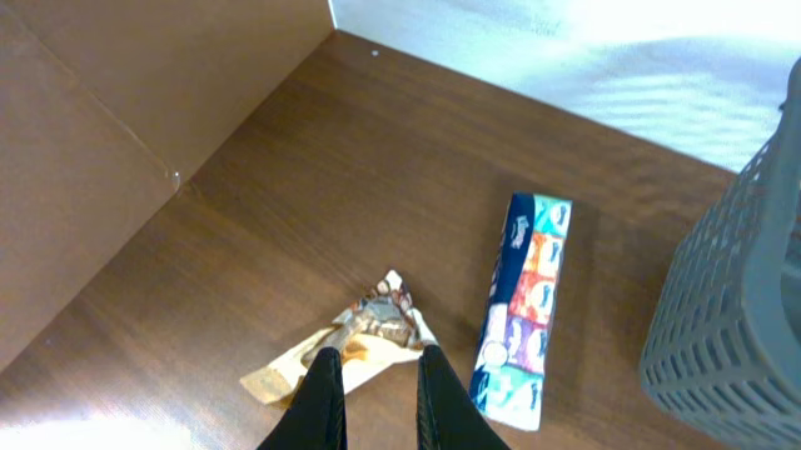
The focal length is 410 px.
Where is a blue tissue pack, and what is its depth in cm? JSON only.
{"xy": [523, 306], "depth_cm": 44.9}
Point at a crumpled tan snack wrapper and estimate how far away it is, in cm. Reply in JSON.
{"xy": [363, 331], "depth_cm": 46.0}
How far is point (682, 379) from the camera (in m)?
0.338
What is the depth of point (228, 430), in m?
0.469
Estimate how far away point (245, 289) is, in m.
0.547
